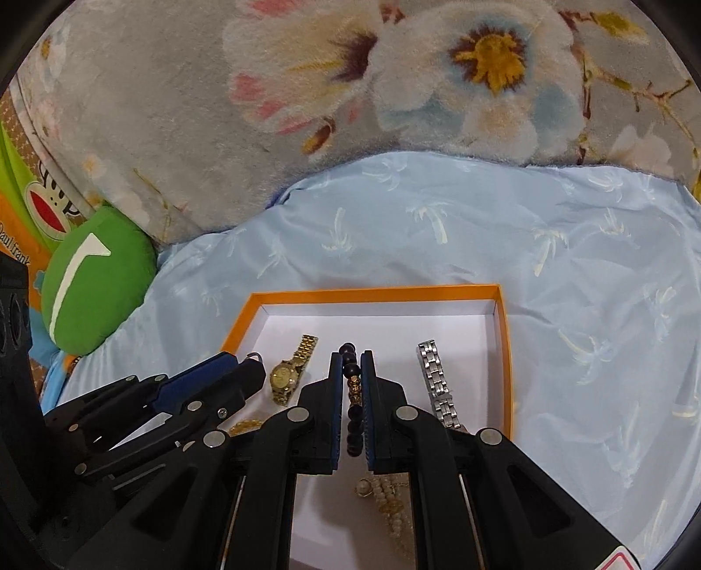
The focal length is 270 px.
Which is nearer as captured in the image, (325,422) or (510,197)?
(325,422)

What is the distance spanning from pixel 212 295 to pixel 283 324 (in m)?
0.116

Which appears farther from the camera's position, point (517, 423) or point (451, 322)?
point (451, 322)

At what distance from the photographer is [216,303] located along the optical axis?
10.97 inches

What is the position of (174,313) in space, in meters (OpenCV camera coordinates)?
(-0.226, 0.024, 0.291)

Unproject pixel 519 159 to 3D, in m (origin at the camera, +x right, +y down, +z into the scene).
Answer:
(0.178, -0.144, 0.221)

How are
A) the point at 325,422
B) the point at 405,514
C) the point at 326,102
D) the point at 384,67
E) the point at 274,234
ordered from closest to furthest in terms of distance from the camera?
1. the point at 325,422
2. the point at 405,514
3. the point at 384,67
4. the point at 326,102
5. the point at 274,234

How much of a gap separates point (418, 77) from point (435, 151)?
0.084 m

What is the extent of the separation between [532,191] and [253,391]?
0.265 meters

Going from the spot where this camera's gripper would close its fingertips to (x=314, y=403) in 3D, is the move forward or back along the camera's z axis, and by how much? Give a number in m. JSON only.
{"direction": "back", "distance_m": 0.041}

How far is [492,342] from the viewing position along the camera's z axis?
162mm

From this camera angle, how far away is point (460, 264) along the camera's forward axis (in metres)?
0.188

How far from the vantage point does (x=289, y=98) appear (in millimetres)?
215

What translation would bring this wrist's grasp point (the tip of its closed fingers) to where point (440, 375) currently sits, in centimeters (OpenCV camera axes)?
(5.4, 1.4, 2.9)

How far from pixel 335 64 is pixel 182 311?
1.051 feet

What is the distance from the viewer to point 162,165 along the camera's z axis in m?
0.284

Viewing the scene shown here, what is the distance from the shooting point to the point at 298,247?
0.271m

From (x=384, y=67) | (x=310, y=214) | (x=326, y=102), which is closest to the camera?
(x=384, y=67)

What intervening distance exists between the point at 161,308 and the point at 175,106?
10.45 inches

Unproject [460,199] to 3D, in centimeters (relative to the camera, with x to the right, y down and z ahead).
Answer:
(9.3, -8.2, 21.1)

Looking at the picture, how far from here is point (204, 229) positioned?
0.392 m

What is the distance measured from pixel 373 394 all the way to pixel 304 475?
104 millimetres

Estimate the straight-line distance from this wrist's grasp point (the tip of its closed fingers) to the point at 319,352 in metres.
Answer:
0.082

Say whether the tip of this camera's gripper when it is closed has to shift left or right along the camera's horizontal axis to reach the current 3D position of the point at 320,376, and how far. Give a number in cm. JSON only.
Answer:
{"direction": "left", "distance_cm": 2.4}

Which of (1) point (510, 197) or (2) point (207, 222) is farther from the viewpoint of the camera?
(2) point (207, 222)

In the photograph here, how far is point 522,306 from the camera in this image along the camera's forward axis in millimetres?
166

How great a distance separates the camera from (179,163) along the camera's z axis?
0.939 feet
